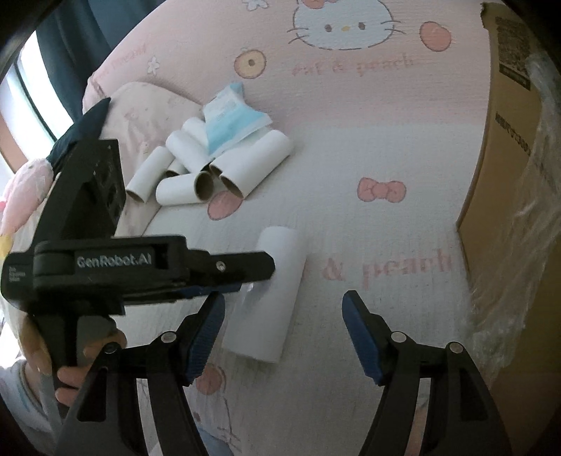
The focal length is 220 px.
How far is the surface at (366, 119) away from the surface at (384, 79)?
4.4 in
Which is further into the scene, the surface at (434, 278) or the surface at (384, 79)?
the surface at (384, 79)
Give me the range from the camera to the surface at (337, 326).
5.7 in
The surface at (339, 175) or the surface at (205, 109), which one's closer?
the surface at (339, 175)
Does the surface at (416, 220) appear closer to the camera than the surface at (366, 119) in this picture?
yes
